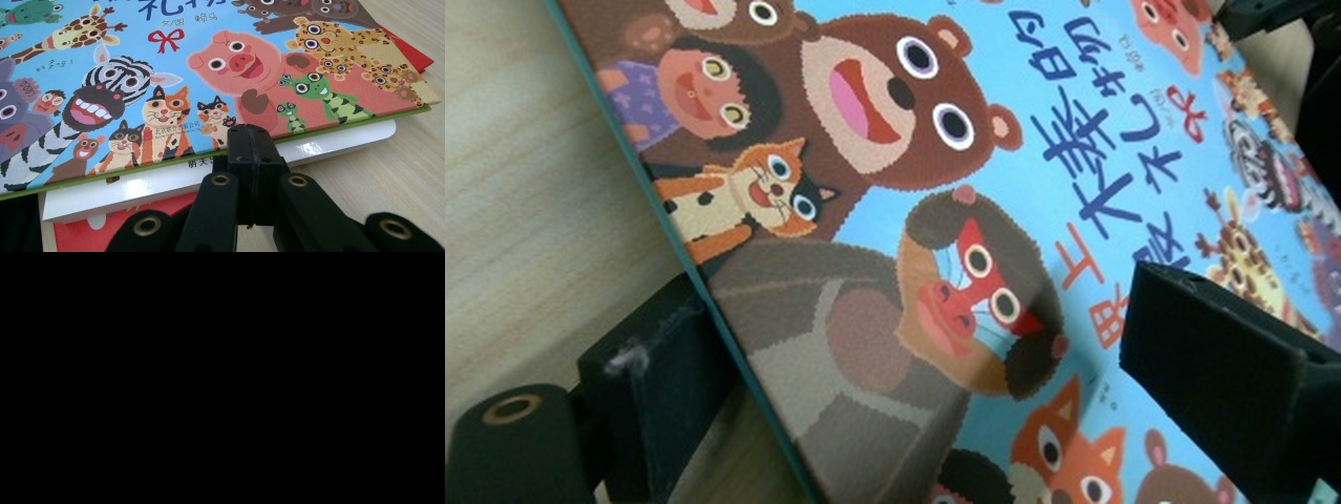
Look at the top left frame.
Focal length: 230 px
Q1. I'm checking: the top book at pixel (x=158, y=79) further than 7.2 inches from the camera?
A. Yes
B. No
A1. B.

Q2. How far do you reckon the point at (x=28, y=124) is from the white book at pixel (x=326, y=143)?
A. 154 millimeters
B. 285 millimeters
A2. A.

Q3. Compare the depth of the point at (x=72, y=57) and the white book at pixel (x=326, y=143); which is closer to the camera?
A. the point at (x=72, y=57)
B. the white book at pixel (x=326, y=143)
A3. B.

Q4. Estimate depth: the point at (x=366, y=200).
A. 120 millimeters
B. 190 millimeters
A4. A.

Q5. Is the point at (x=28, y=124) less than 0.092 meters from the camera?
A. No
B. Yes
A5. A.

